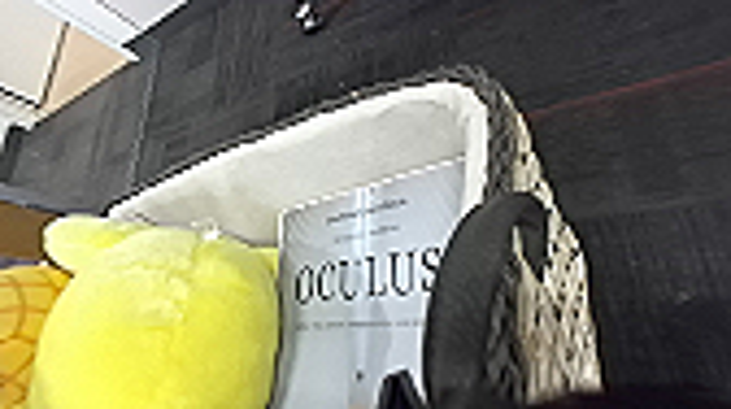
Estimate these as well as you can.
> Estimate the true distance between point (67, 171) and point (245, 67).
1.5 metres.
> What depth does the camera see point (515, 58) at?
0.9 metres.
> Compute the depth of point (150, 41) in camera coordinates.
2.0 metres.
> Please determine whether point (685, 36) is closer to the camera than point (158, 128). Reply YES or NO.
YES.
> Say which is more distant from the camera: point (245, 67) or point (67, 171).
Point (67, 171).
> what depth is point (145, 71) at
2.0 metres.
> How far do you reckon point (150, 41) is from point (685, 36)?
2.2 metres.
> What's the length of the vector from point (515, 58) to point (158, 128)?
1.5 metres.
